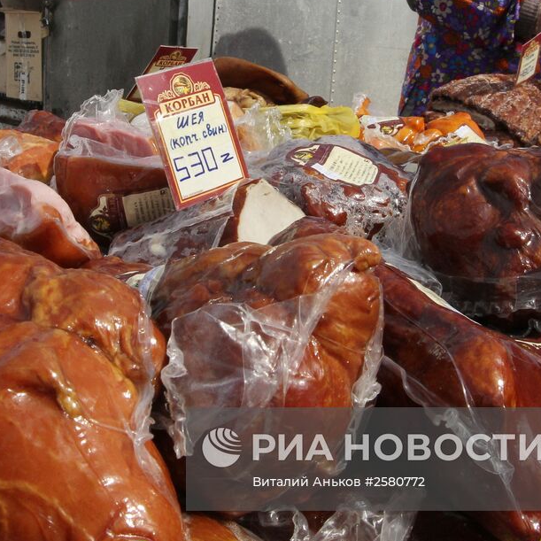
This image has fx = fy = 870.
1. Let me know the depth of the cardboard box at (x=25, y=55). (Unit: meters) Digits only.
4.83
